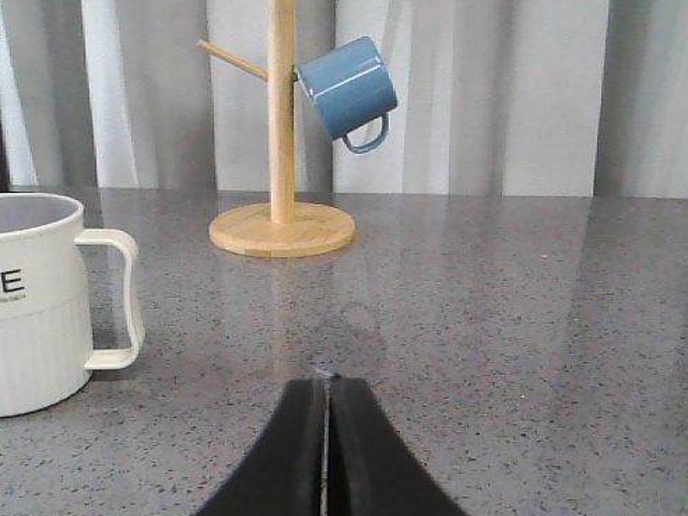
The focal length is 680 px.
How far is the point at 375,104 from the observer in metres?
0.566

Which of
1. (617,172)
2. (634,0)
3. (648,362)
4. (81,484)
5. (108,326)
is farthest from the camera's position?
(617,172)

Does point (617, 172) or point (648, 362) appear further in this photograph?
point (617, 172)

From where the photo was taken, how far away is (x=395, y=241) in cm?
60.6

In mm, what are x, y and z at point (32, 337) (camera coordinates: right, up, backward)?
(-152, -39, -334)

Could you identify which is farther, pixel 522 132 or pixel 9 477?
pixel 522 132

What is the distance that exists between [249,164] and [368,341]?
394 mm

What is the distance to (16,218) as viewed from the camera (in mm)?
379

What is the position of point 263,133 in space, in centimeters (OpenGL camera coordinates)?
(-8.7, 13.5, -74.4)

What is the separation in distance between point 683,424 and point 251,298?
280 mm

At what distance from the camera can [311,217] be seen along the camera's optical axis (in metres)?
0.631

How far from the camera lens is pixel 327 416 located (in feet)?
0.327

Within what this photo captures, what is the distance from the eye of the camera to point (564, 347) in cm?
41.9

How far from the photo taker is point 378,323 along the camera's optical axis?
1.473ft

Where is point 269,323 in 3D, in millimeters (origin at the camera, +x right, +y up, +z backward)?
(-49, -43, -447)

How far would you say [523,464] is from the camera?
1.021 feet

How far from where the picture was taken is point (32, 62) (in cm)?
74.9

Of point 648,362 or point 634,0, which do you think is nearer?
point 648,362

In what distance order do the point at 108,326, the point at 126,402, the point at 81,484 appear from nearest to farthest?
the point at 81,484 < the point at 126,402 < the point at 108,326

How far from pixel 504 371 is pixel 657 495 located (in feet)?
0.366

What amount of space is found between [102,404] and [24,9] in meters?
0.546

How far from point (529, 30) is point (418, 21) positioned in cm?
11.1

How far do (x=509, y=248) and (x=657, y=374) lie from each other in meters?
0.217
